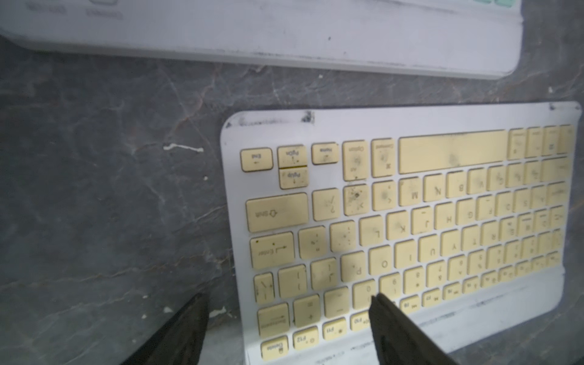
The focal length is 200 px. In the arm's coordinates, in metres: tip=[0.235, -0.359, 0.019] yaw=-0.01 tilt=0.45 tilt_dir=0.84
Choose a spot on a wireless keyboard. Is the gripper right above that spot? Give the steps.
Wireless keyboard: at (408, 203)
Spot straight below the gripper: (285, 289)
Gap right in the picture ≈ 0.073 m
Gap up in the picture ≈ 0.037 m
Picture right, in the arm's axes = (cos(yaw), sin(yaw)) = (cos(-0.01), sin(-0.01)) = (1.000, -0.010)
Picture up, in the arm's axes = (-sin(yaw), cos(yaw)) = (0.010, 1.000)
Move = gap right × picture right + gap up × picture up = 0.073 × (1.000, -0.010) + 0.037 × (0.010, 1.000) = (0.073, 0.036) m
Goal = tip + move = (0.235, -0.359) + (0.073, 0.036) = (0.308, -0.323) m
Distance to move = √(0.073² + 0.036²) = 0.081 m
Lined up (within 0.02 m)? 0.081 ≥ 0.02, so no
